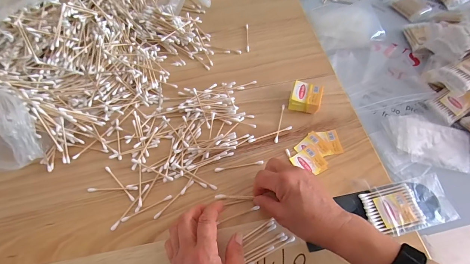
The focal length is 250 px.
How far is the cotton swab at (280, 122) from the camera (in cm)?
40.5
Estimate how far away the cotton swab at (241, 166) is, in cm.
37.4
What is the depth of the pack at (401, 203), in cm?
34.6
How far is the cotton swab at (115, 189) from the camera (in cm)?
36.1
